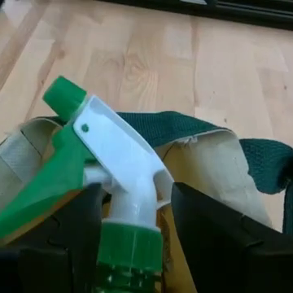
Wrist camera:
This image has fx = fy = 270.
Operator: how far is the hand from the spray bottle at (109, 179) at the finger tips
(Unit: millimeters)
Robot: 12 millimetres
